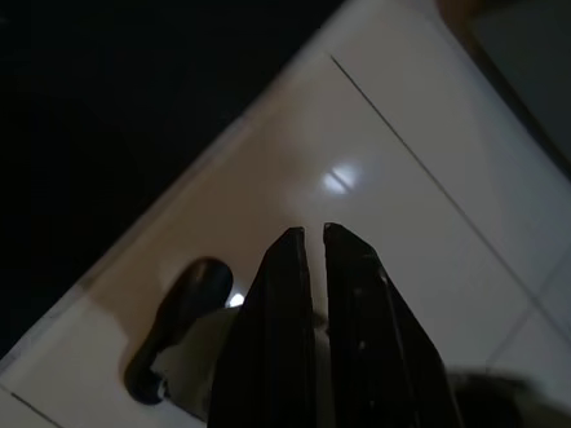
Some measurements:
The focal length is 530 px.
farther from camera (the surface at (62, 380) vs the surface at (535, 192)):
The surface at (535, 192)
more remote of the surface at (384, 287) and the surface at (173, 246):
The surface at (173, 246)
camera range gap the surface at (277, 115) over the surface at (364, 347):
63cm
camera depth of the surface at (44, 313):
62cm
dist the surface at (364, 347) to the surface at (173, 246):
61cm
